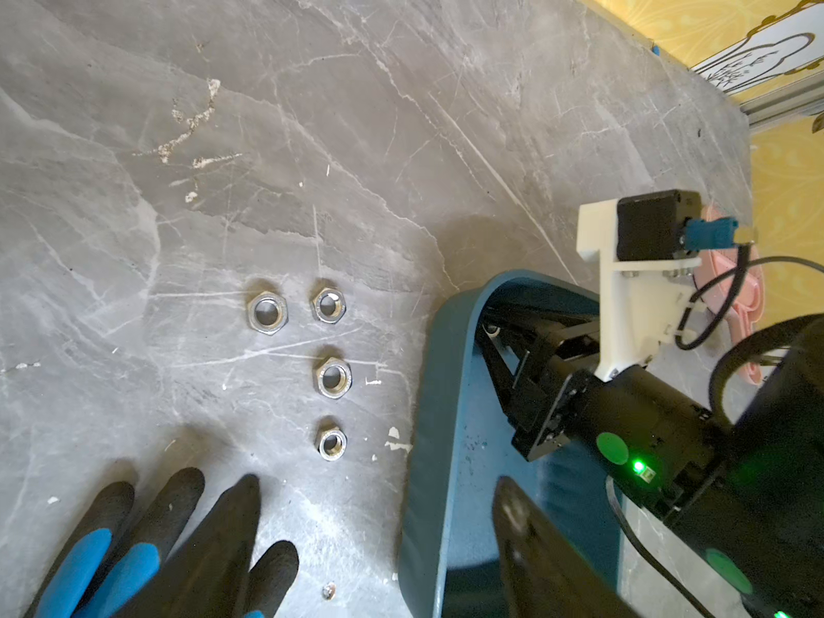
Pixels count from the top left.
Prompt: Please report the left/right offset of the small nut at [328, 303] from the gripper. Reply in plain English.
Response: Roughly 1.1 in to the left for the small nut at [328, 303].

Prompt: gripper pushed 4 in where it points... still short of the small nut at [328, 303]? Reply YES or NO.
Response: YES

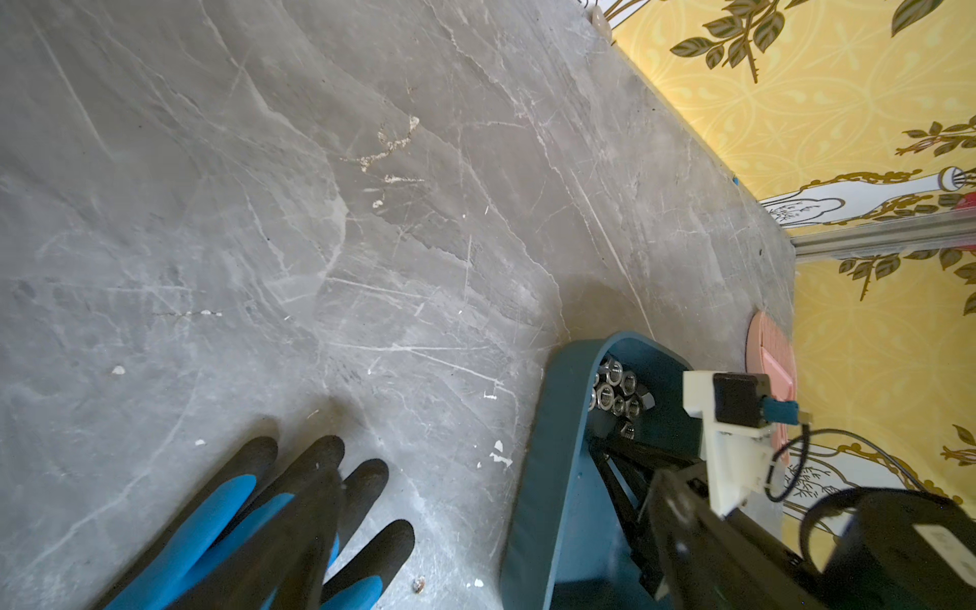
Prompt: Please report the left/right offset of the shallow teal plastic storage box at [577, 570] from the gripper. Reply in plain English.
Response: Roughly 3.2 in to the right for the shallow teal plastic storage box.

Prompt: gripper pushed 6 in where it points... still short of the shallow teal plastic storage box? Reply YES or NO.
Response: NO

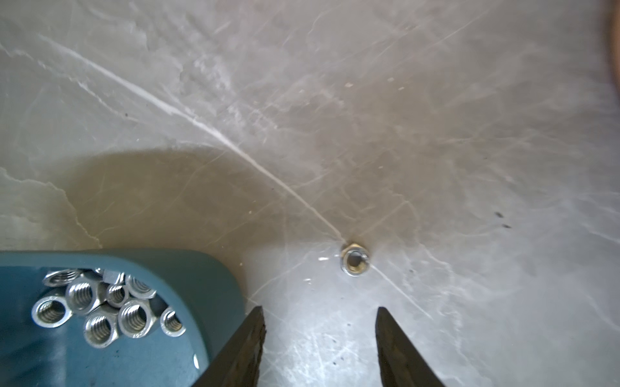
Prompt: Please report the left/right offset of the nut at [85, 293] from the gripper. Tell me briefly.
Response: Roughly 6.4 in to the left for the nut at [85, 293].

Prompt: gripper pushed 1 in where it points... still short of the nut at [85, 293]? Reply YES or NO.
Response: YES

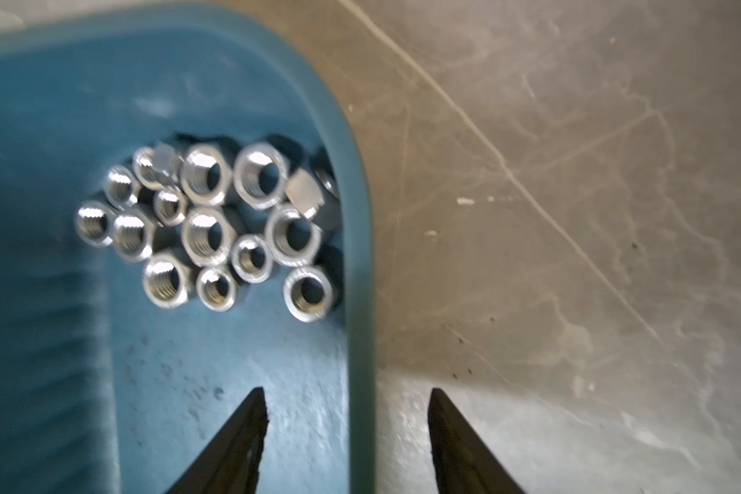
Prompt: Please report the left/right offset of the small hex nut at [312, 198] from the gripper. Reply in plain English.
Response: Roughly 0.4 in to the left for the small hex nut at [312, 198].

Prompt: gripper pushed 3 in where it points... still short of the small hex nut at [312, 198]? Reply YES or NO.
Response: NO

